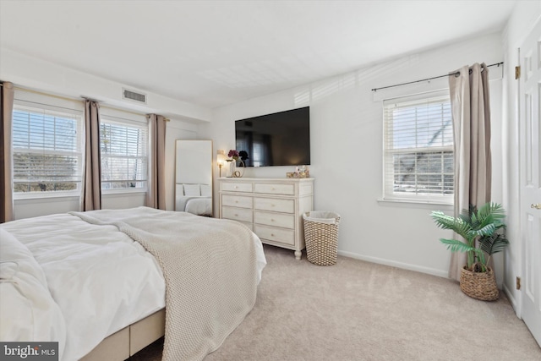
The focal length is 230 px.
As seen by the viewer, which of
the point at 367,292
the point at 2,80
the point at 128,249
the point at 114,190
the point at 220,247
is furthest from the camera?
the point at 114,190

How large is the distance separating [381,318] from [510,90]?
219 cm

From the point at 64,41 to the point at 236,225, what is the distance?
250cm

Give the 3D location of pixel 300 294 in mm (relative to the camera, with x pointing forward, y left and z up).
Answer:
(2172, -277, -1055)

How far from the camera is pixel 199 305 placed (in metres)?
1.43

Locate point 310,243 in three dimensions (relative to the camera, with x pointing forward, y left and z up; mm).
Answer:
(2957, -505, -798)

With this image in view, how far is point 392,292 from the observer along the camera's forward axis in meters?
2.19

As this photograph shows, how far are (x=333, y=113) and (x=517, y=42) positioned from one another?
1.77 m

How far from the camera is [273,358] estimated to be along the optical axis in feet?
4.62

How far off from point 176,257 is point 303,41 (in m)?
2.29

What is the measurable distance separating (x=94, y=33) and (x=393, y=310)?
3.61 m

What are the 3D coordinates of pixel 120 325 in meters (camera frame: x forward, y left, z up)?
(1.14, 0.73, -0.70)

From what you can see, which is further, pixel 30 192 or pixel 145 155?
pixel 145 155

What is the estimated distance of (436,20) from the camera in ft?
6.77

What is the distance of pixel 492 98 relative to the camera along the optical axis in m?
2.26

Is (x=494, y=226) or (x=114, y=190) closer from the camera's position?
(x=494, y=226)

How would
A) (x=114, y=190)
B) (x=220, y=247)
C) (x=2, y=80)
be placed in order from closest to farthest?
(x=220, y=247) → (x=2, y=80) → (x=114, y=190)

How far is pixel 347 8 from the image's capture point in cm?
190

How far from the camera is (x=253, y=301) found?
6.31 feet

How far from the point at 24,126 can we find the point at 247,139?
2.92 m

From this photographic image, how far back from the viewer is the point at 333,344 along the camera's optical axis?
153 cm

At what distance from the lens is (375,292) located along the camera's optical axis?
7.25 feet

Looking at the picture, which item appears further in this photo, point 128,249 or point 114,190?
point 114,190
